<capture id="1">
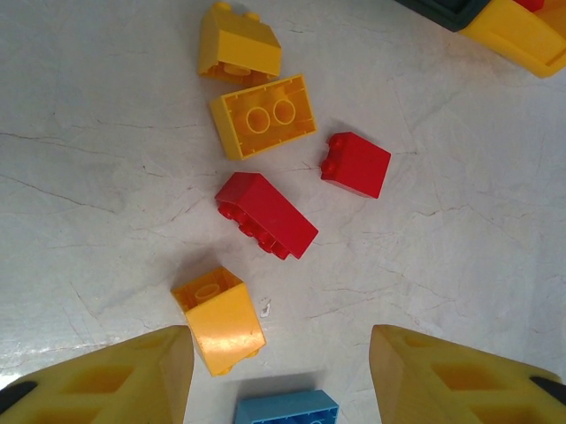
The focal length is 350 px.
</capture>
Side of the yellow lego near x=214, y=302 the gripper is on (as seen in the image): right
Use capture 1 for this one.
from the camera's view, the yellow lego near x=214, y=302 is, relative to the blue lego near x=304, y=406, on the left.
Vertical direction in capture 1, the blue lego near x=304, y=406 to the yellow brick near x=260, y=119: up.
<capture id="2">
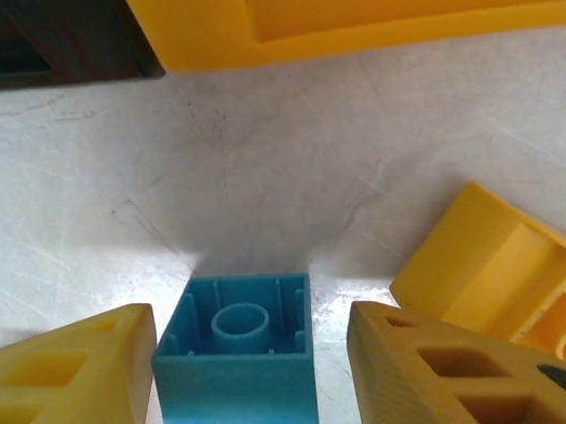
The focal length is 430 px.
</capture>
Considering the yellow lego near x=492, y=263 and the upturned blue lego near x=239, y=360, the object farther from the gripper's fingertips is the yellow lego.
